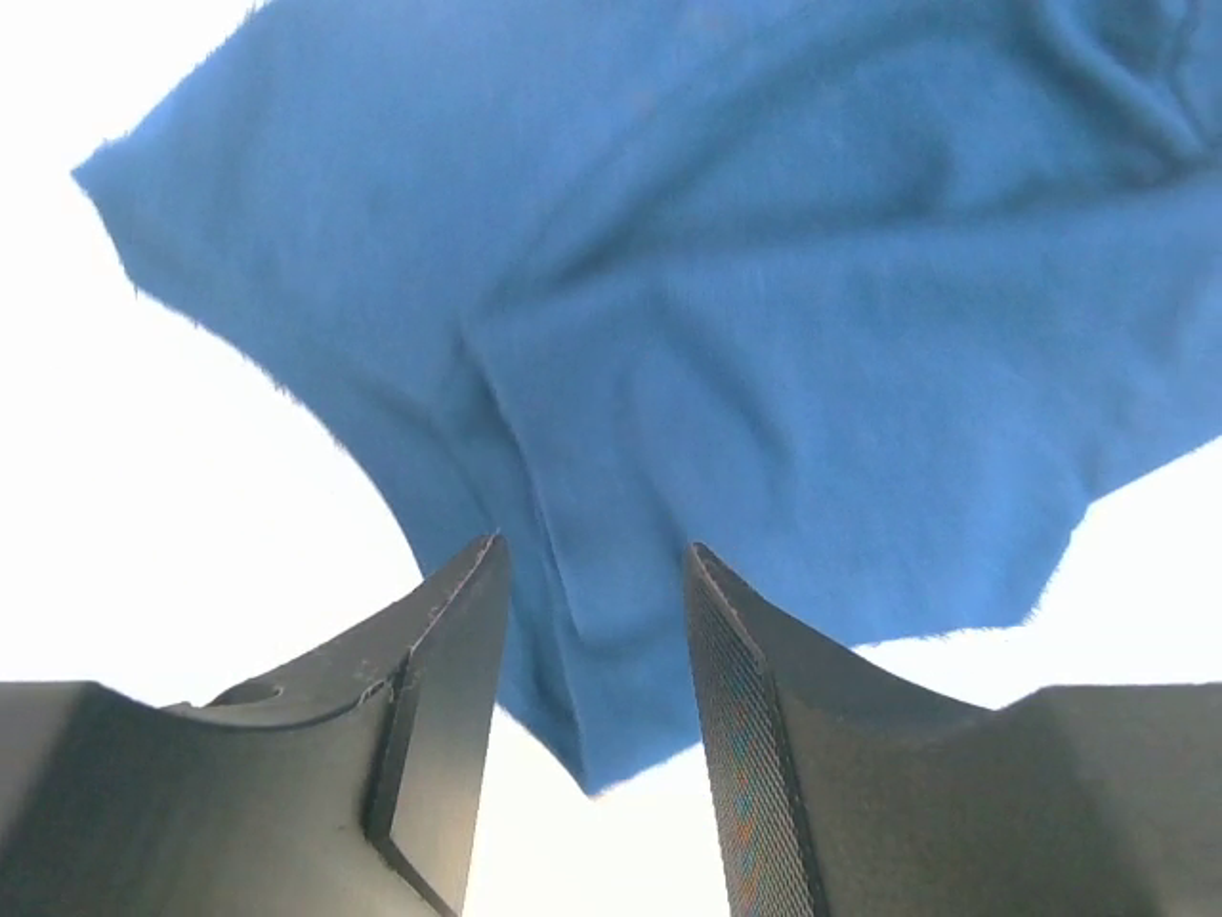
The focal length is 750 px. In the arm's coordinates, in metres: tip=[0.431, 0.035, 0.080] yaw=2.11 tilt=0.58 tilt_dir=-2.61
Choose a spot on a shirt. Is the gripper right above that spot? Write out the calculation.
Shirt: at (764, 325)
Going straight down, the gripper lands at: (591, 458)
Error right in the image ≈ 0.047 m
Error up in the image ≈ 0.038 m
Image right, in the arm's axes = (cos(yaw), sin(yaw)) = (cos(2.11), sin(2.11)) = (-0.513, 0.858)
Image up, in the arm's axes = (-sin(yaw), cos(yaw)) = (-0.858, -0.513)
Move = error right * image right + error up * image up = 0.047 * (-0.513, 0.858) + 0.038 * (-0.858, -0.513) = (-0.057, 0.021) m
New position = tip + move = (0.431, 0.035) + (-0.057, 0.021) = (0.374, 0.056) m
Distance to move = sqrt((-0.057)^2 + 0.021^2) = 0.061 m
Lined up (within 0.02 m)? 0.061 >= 0.02, so no
